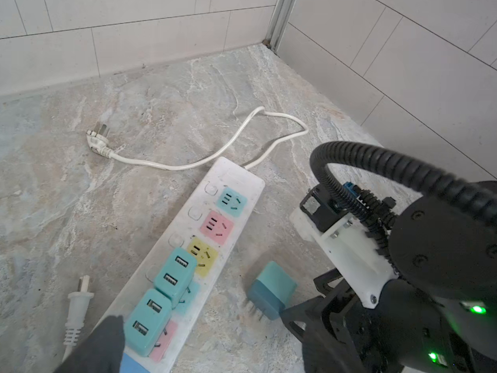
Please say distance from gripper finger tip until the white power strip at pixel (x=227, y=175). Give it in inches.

approx. 11.0 inches

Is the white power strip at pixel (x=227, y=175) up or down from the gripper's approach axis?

down

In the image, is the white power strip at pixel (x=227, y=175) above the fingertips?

yes

